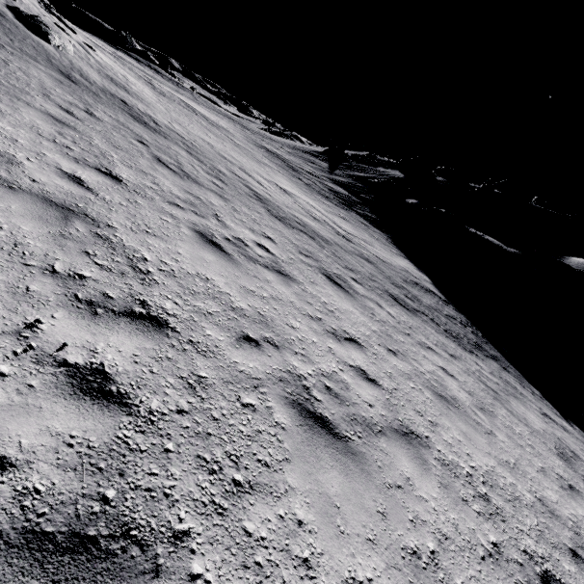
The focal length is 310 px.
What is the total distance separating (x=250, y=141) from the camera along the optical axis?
31.7 meters

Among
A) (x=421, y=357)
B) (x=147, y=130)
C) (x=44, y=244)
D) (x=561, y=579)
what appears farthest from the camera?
(x=147, y=130)

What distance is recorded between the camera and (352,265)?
12.7m

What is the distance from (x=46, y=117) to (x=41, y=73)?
3919mm

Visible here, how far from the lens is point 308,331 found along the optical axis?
5.57m

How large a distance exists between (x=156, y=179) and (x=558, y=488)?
11077 millimetres

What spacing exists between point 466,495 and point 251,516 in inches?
138

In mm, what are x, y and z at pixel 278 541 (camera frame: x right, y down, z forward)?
(-98, 1929, 2406)

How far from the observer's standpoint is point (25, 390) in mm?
2254

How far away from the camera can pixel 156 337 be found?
3.38 m

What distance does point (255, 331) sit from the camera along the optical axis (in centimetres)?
457

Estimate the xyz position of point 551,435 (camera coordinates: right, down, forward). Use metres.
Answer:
(7.75, 4.25, 9.11)

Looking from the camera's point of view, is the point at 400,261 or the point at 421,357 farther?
the point at 400,261

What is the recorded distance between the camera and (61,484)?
6.40ft

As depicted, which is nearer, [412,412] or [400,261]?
[412,412]

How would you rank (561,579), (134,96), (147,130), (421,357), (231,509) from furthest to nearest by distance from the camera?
(134,96)
(147,130)
(421,357)
(561,579)
(231,509)

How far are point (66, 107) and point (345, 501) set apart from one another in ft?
34.0

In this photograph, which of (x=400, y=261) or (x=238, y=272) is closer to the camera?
(x=238, y=272)

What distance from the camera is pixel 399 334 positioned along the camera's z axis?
8617mm

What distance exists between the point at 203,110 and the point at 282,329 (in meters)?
38.5

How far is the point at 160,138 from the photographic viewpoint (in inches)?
444

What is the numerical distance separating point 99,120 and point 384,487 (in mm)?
10727

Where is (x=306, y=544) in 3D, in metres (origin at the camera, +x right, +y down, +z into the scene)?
(0.12, 2.04, 2.51)
